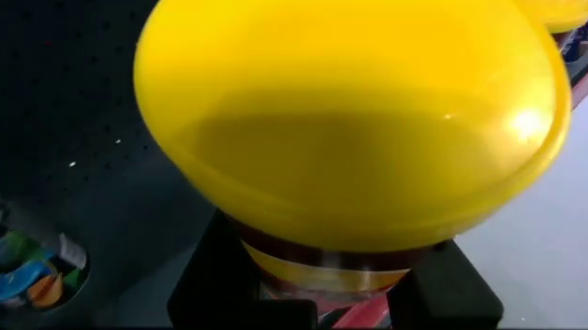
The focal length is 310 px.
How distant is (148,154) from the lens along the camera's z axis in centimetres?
37.7

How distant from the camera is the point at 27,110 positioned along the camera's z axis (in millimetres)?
283

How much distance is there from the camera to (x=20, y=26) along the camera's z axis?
249mm

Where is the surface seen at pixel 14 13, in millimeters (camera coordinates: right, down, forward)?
(-225, -122, 243)

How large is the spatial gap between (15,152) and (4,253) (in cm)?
13.6

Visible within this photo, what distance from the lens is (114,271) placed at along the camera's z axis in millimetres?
284

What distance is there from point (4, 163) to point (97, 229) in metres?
0.106

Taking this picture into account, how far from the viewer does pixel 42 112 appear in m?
0.290

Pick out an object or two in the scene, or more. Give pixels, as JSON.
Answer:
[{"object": "yellow lid", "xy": [348, 118]}]

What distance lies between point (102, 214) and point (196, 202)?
0.102m

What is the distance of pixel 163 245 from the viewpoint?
299mm

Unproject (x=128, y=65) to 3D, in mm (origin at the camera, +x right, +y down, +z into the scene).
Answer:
(-172, -103, 314)

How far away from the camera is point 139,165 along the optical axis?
37.0 centimetres

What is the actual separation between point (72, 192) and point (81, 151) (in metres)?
0.052

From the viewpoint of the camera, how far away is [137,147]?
1.198 feet

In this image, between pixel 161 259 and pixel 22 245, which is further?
pixel 161 259

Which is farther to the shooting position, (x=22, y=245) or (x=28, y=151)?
(x=28, y=151)
